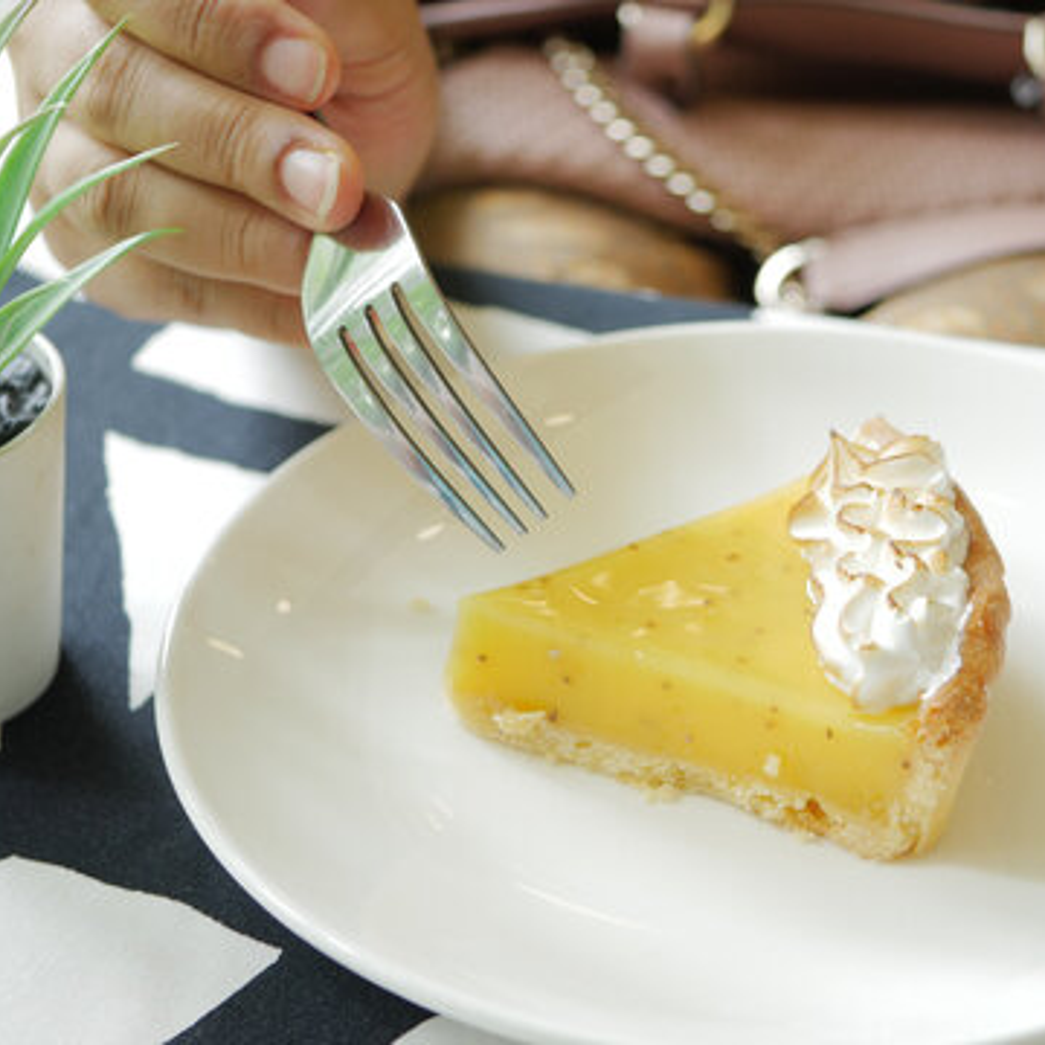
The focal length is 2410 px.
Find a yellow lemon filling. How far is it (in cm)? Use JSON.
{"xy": [683, 666], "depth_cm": 42.8}
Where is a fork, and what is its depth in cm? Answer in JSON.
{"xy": [416, 370], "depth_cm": 43.0}
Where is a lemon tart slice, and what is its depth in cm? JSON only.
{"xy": [767, 648], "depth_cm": 42.5}
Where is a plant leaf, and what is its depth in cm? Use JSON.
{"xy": [7, 204], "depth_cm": 39.4}
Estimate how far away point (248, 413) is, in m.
0.496
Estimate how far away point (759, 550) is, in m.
0.441
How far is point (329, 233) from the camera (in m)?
0.446
